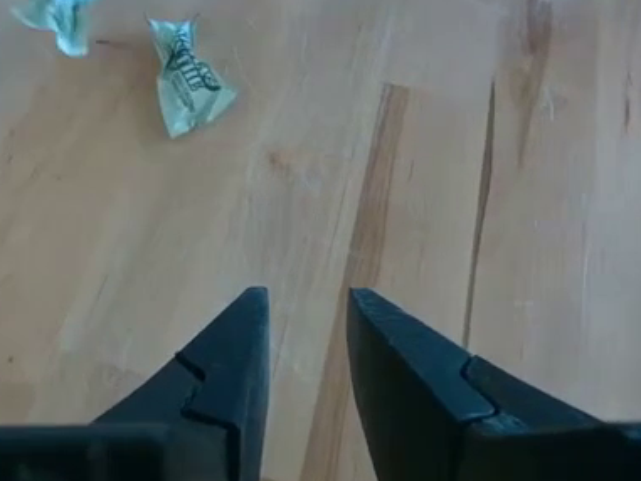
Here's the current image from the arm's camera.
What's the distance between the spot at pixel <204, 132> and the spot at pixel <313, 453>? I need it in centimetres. ~12.1cm
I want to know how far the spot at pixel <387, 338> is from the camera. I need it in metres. ~0.087m
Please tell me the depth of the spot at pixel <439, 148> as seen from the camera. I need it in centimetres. ~21.7cm
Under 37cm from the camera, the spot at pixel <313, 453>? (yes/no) yes
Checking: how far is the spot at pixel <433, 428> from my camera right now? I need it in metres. ~0.072m
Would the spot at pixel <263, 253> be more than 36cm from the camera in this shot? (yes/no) no
